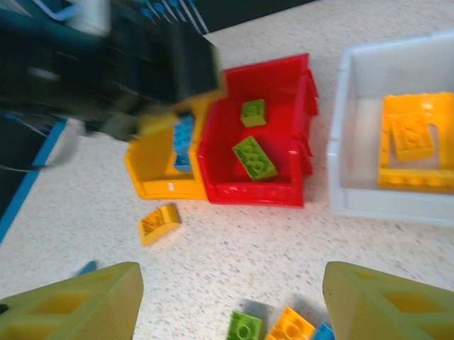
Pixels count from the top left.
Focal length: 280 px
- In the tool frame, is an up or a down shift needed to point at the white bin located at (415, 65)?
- In the tool frame, pointing straight at the white bin located at (415, 65) requires the gripper to move up.
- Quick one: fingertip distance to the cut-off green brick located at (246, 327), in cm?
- It's 21.3 cm.
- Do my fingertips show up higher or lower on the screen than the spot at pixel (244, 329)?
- The fingertips are higher in the picture.
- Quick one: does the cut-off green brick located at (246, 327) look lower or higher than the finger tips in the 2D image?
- In the 2D image, the cut-off green brick located at (246, 327) appears lower than the finger tips.
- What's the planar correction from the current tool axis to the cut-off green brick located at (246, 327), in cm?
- Go 1.6 cm to the right and 18.3 cm down.
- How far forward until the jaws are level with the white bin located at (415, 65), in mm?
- 246 mm along the approach axis.
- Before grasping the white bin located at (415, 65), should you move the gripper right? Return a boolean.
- True
